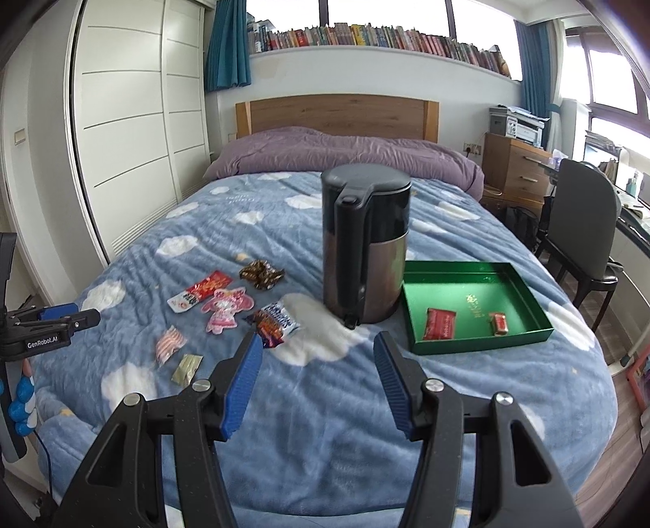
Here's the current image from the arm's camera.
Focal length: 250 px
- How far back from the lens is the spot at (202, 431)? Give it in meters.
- That's 0.056 meters.
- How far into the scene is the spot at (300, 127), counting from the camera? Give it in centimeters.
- I'd say 162.4 centimeters.
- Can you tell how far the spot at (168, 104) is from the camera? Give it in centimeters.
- Maybe 112.8 centimeters.
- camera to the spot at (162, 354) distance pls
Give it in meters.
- Approximately 0.344 meters.
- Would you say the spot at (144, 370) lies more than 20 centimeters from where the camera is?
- Yep
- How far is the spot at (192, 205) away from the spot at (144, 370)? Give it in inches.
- I'd say 32.4 inches.
